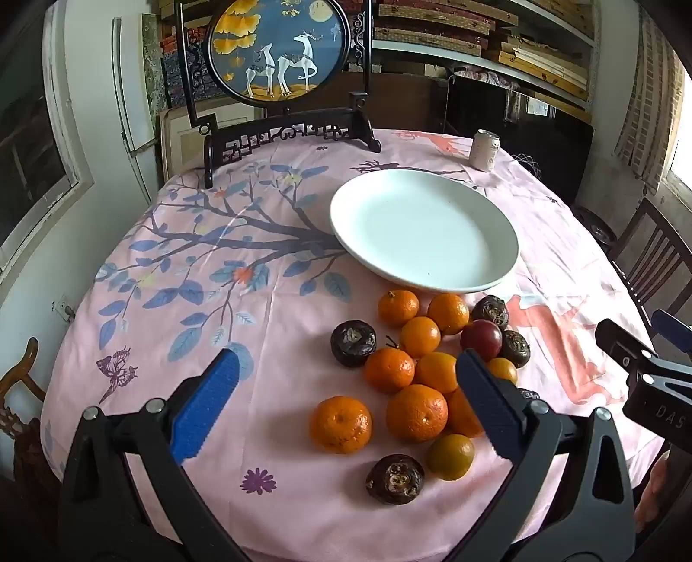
what is distance of the empty white plate at (424, 229) to the camera

Approximately 13.5 in.

Which is farther away in this picture, the point at (200, 409) or the dark stand at (281, 56)?

The dark stand at (281, 56).

depth from camera for the drink can at (485, 150)

Approximately 18.9 in.

In the actual world, the point at (426, 140) is how far from the drink can at (485, 150)?

Approximately 7.7 in.

